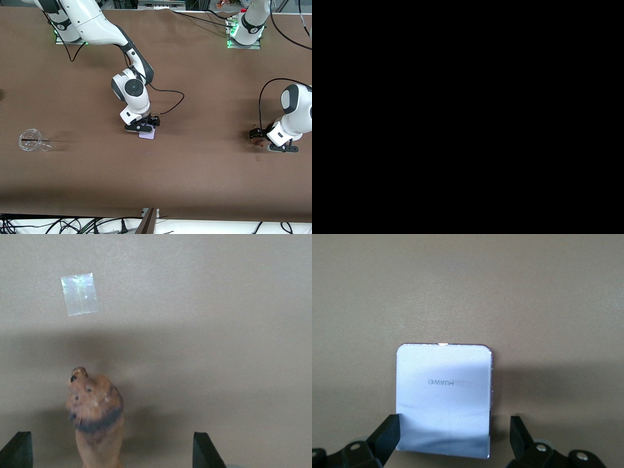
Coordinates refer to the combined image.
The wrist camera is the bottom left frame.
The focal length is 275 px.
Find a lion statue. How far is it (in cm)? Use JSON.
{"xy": [97, 435], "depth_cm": 15.4}
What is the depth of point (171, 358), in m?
0.225
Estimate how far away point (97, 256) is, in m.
0.210
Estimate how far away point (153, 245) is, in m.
0.214
